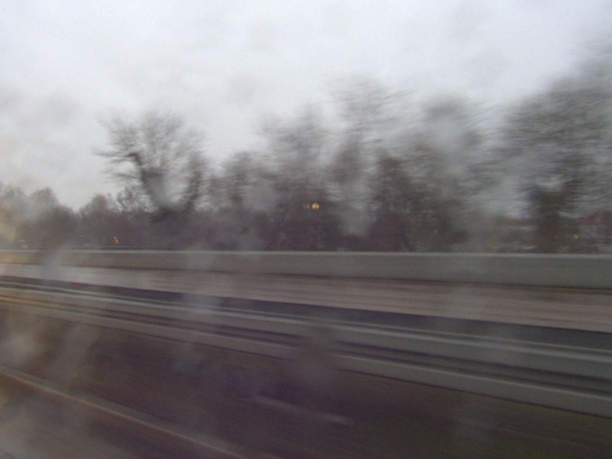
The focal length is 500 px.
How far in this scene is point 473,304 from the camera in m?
3.46

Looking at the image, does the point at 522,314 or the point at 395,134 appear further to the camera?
the point at 395,134

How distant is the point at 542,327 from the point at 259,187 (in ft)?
72.5

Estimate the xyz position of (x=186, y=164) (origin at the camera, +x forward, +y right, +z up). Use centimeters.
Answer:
(3156, -782, 412)

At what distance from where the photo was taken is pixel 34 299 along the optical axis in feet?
19.6

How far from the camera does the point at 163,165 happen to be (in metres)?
32.5

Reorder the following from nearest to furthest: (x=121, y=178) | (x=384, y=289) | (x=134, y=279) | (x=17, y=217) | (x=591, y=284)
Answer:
(x=591, y=284), (x=384, y=289), (x=134, y=279), (x=121, y=178), (x=17, y=217)

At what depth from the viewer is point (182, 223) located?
1193 inches

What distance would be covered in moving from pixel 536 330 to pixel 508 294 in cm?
68

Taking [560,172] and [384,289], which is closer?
[384,289]

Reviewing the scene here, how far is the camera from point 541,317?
322 centimetres

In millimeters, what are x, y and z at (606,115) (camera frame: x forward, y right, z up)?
(23990, 12892, 4788)

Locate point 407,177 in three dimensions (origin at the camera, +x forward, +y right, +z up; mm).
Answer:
(23375, 4435, 2272)

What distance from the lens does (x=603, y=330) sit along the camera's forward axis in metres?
3.48

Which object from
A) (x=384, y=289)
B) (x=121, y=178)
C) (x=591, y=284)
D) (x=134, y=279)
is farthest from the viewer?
(x=121, y=178)

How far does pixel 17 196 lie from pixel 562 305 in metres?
68.9

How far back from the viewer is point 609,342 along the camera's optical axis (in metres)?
3.52

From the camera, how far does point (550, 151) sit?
19965 mm

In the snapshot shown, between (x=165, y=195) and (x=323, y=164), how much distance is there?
513 inches

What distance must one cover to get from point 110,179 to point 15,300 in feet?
79.6

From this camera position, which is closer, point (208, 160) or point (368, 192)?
point (368, 192)

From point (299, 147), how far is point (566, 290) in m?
20.3

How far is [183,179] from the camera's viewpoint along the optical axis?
32629 mm
